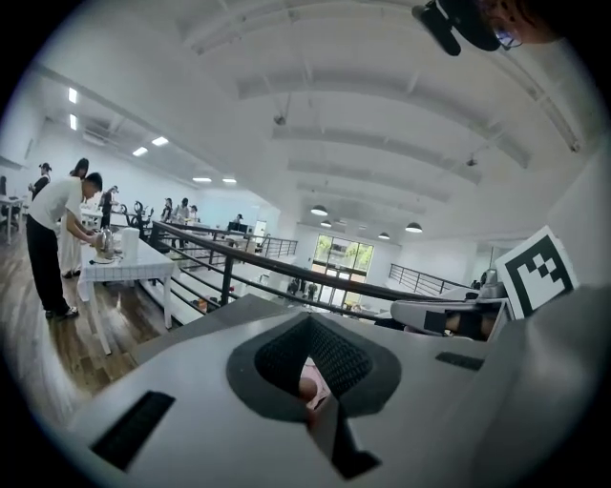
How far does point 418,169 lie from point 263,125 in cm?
393.2

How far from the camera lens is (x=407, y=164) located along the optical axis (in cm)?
292.6

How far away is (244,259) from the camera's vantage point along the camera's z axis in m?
1.104

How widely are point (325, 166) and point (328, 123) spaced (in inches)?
69.46

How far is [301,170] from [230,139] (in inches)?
102.66

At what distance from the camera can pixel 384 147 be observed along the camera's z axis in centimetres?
260.2

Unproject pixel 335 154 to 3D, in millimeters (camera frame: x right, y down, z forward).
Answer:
(808, -2423, 3585)

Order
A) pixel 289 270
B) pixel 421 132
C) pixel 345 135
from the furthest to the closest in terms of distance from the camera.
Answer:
1. pixel 345 135
2. pixel 421 132
3. pixel 289 270

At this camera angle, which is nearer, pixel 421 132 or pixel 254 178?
pixel 421 132

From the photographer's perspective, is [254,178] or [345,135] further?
[254,178]

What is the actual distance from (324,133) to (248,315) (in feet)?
12.065

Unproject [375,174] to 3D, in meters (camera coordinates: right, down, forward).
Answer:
(2.148, -2.099, 3.983)

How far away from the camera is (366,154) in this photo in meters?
3.175

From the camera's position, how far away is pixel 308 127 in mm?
2748

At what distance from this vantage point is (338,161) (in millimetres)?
3890

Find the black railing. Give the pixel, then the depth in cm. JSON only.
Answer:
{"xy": [229, 255], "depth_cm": 112.4}

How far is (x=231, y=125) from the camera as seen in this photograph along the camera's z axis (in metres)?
2.048

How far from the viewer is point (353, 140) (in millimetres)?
2737
